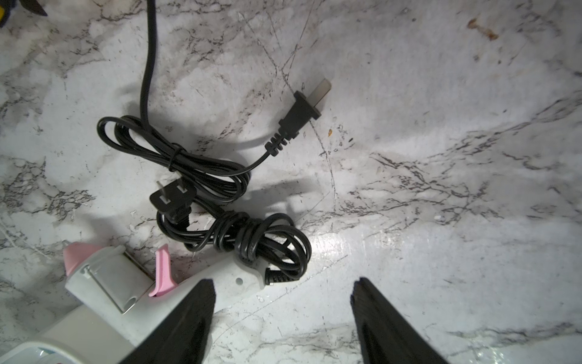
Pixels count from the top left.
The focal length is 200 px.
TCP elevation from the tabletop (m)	0.074
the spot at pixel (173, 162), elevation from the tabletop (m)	0.015
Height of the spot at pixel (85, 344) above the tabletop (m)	0.052
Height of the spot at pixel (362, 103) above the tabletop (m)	0.000
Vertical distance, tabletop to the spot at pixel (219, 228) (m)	0.026
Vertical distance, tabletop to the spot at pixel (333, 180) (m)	0.000
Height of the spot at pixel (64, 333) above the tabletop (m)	0.051
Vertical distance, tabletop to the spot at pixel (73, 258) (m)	0.029
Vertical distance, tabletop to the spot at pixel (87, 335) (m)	0.047
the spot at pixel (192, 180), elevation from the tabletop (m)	0.015
